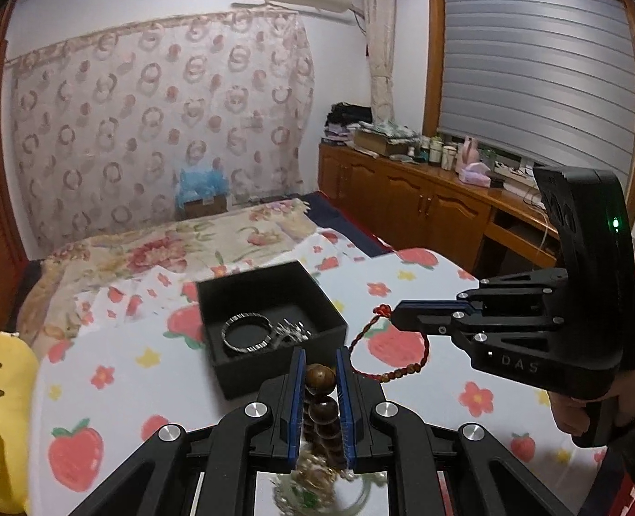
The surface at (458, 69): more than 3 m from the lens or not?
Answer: No
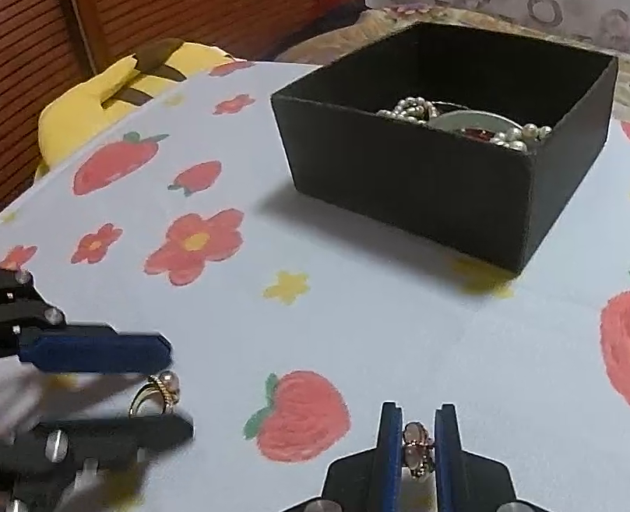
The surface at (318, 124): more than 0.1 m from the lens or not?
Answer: Yes
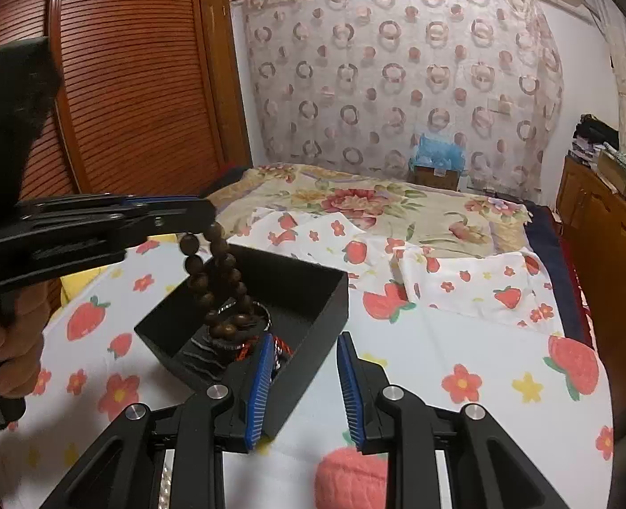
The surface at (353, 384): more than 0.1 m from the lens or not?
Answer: No
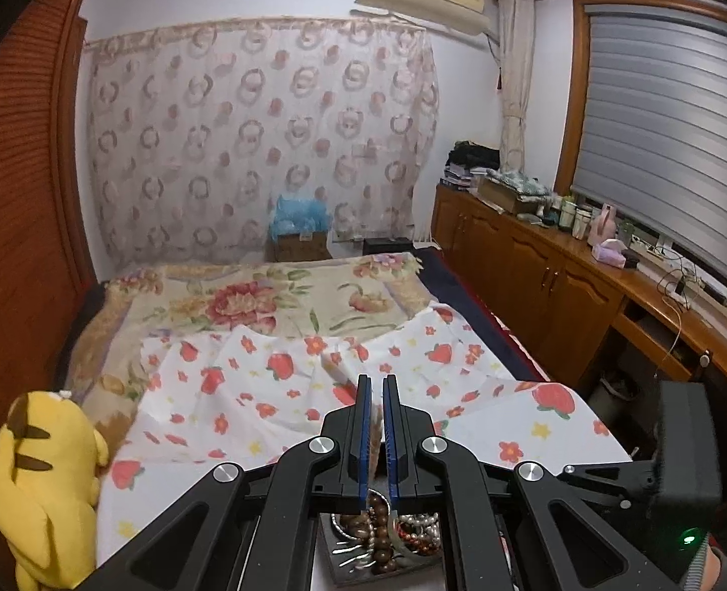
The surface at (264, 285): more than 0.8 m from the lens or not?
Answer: Yes
